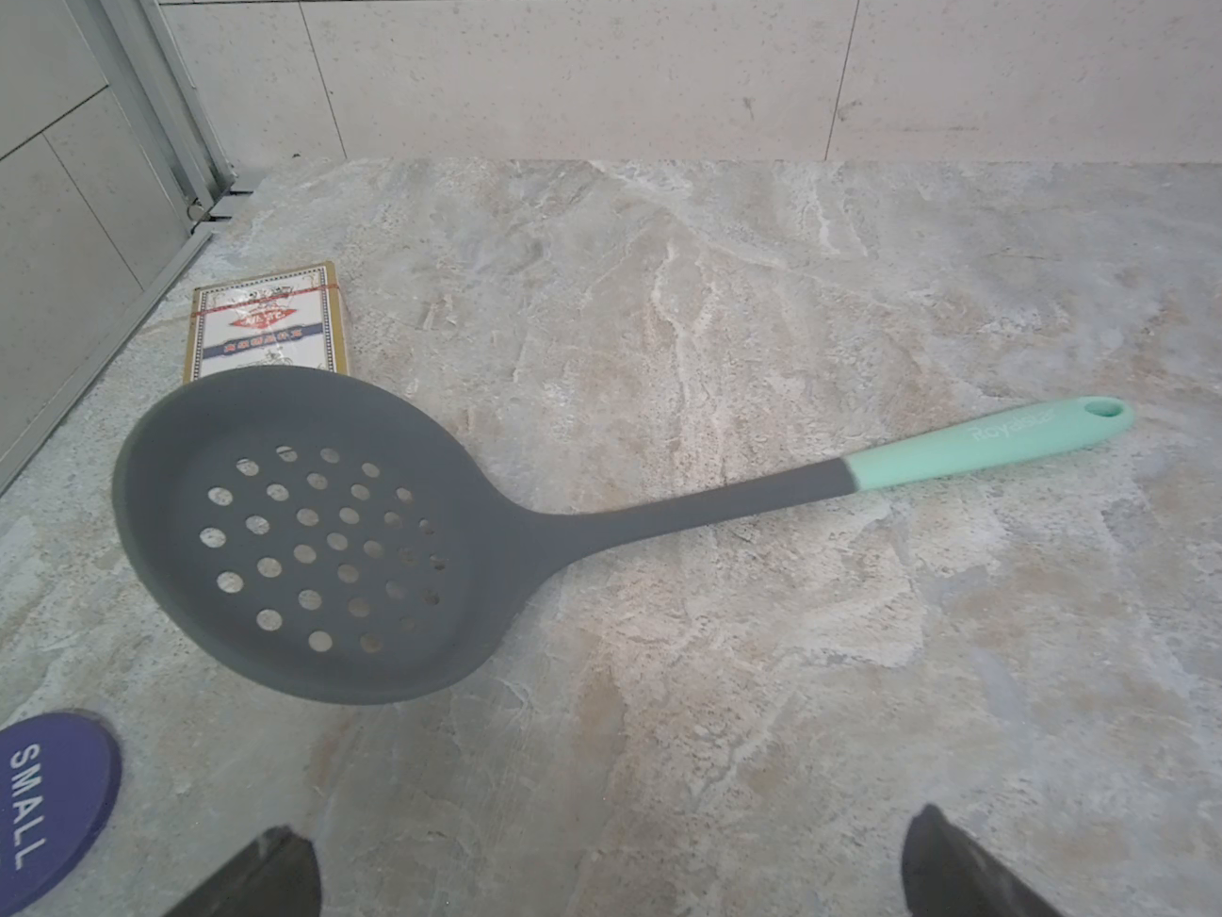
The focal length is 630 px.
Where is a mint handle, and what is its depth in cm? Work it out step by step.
Pixel: (1051, 427)
Edges: (849, 469), (1133, 412)
Size in pixels = sqrt((1133 - 849)**2 + (469 - 412)**2) = 290 px
True size ~ 10.4 cm
Distance = focal length * true size / size in pixels = 630 * 10.4 / 290 = 22.6 cm
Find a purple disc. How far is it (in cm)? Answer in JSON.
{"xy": [9, 820], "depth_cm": 15.7}
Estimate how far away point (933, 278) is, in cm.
28.8
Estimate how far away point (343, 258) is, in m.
0.314
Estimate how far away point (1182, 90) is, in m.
0.360
